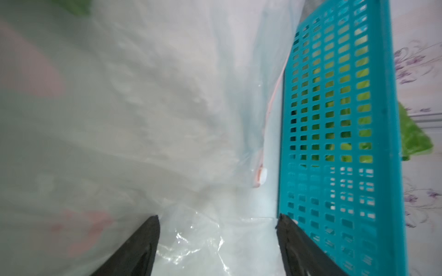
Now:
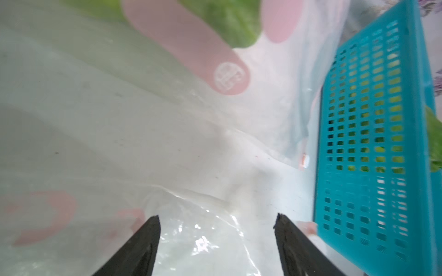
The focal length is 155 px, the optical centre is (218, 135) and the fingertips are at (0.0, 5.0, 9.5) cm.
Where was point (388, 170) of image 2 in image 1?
[355, 168]
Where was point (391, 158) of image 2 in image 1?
[358, 157]
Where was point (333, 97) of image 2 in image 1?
[296, 82]
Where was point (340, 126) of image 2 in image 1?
[304, 118]
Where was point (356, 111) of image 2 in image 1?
[320, 100]
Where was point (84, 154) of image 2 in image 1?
out of view
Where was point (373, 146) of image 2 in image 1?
[339, 142]
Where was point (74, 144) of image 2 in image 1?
out of view
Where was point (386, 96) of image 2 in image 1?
[353, 81]
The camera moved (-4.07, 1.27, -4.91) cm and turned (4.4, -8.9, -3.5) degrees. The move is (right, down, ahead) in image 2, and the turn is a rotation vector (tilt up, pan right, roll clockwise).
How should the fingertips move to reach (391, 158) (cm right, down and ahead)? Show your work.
Same point in image 1: (358, 157)
Lens distortion: small
With the camera's turn undone = (358, 157) rotated by (-4.4, 8.9, 3.5) degrees = (410, 186)
Parallax in y = 186 − 158 = 28 px
Pixels from centre = 186 − 135 = 51 px
Depth = (focal length × move down − pixels from centre × move ahead) ÷ parallax = (155 × 1.27 − 51 × (-4.91)) ÷ 28 = (196.85 − (-250.41)) ÷ 28 = 447.26 ÷ 28 = 16.0 cm
Right of the camera ≈ 18.0 cm
Down from the camera ≈ 2.2 cm
Offset = (right, down, depth) − fingertips = (18.0, 2.2, 16.0) − (0.0, 5.0, 9.5) = (18.0, -2.8, 6.5) cm
Between the fingers? no
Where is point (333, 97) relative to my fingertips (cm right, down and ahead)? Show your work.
Same point in image 1: (296, 82)
Lens distortion: small
With the camera's turn undone = (296, 82) rotated by (-4.4, 8.9, 3.5) degrees = (330, 96)
Parallax in x = 330 − 333 = -3 px, too small to triangulate
Depth by eye ≈ 23.7 cm
Right of the camera ≈ 17.7 cm
Down from the camera ≈ -5.6 cm
Offset = (right, down, depth) − fingertips = (17.7, -5.6, 23.7) − (0.0, 5.0, 9.5) = (17.7, -10.6, 14.2) cm
Between the fingers? no
